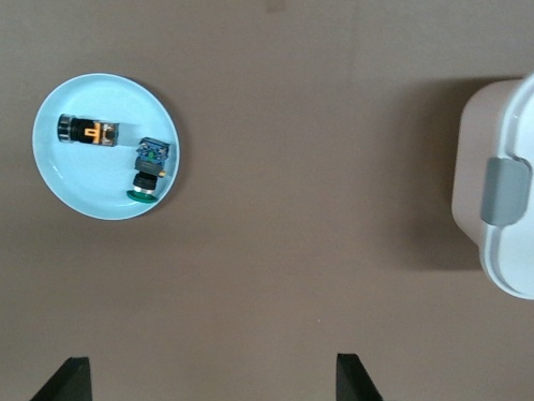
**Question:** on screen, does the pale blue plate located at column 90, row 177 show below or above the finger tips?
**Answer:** above

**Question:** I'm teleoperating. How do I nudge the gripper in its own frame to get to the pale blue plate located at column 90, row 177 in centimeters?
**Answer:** 19 centimeters to the left, 7 centimeters up and 39 centimeters forward

